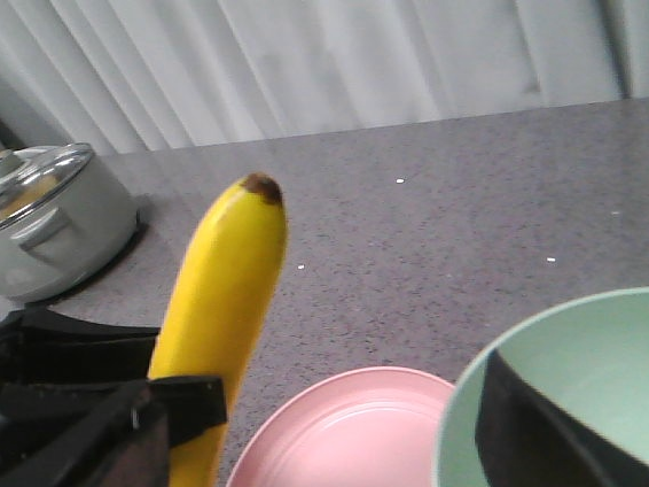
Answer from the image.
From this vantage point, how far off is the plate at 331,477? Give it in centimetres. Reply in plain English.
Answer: From the viewpoint of this photo, the plate at 331,477 is 40.3 centimetres away.
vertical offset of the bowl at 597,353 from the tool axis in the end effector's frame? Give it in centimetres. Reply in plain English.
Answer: In the gripper's frame, the vertical correction needed to align with the bowl at 597,353 is 8.8 centimetres down.
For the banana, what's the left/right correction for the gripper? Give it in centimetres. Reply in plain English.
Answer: The lateral shift required before the jaws line up with the banana is 3.1 centimetres left.
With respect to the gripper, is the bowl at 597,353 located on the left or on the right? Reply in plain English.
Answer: In this image, the bowl at 597,353 sits on the gripper's right.
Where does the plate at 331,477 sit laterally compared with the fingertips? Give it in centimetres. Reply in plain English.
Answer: To be in line with the plate at 331,477, the fingertips should slide 1.3 centimetres right.
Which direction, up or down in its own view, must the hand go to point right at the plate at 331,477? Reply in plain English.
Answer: To point straight at the plate at 331,477, the robot's hand shifts in its camera picture down.
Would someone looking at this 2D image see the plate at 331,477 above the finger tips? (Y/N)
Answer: N.
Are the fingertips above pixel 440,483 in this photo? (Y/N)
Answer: Y.
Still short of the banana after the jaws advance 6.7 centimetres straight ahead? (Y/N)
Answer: Y
